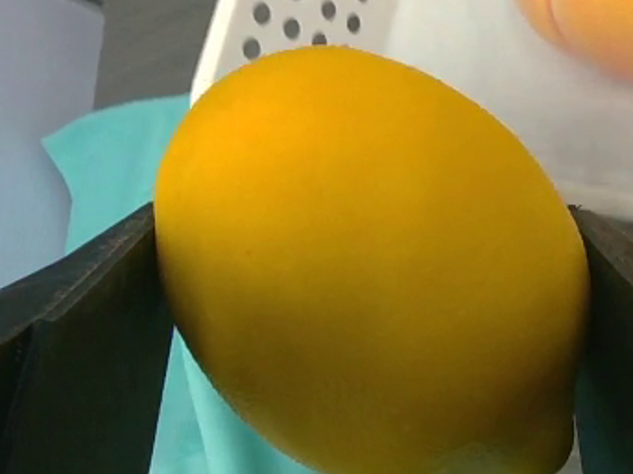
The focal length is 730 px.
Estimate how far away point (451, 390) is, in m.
0.10
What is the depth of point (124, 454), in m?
0.11
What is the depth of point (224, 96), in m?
0.12
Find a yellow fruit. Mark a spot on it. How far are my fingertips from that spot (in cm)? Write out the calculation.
Where the fingertips would meet: at (365, 224), depth ≈ 14.9 cm
Yellow fruit: at (373, 257), depth ≈ 9.8 cm
Forward = object depth − fingertip depth = 9.8 − 14.9 = -5.1 cm
Right of the fingertips ≈ 0.2 cm
Down from the fingertips ≈ -0.1 cm
Total distance = √(forward² + right² + down²) = √((-5.1)² + 0.2² + (-0.1)²) = 5.1 cm
